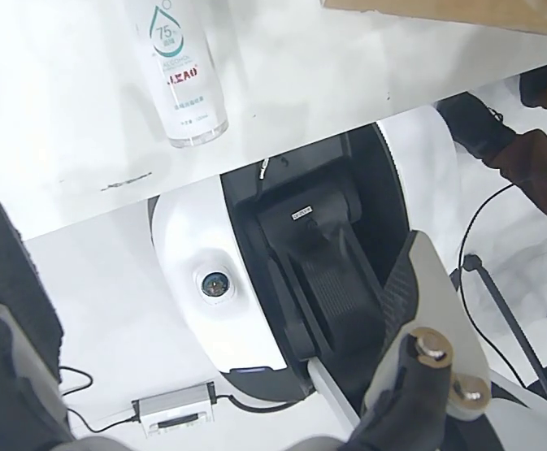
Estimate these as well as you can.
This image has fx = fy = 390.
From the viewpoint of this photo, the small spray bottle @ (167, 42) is 0.190 m away.
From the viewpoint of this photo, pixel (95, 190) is 0.255 m away.
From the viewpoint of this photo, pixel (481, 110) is 1.096 m away.
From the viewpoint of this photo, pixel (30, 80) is 0.205 m away.
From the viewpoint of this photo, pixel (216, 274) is 0.671 m away.
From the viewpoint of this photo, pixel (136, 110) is 0.237 m away.
